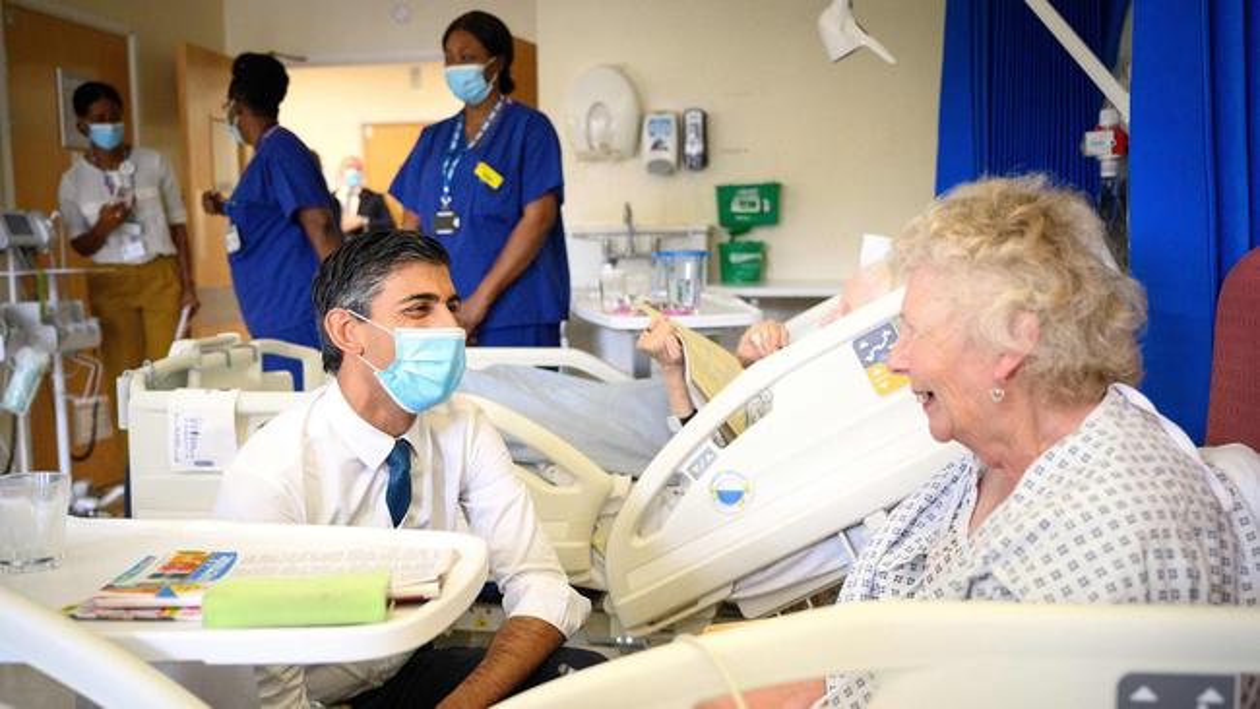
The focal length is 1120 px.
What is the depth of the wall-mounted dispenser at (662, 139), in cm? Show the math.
Opposite edges: (660, 110), (660, 176)
Actual size ≈ 28.8 cm
Size in the image = 176 - 110 = 66 px
Distance from the camera = focal length × actual size / size in the image = 1120 × 28.8 / 66 = 488.7 cm
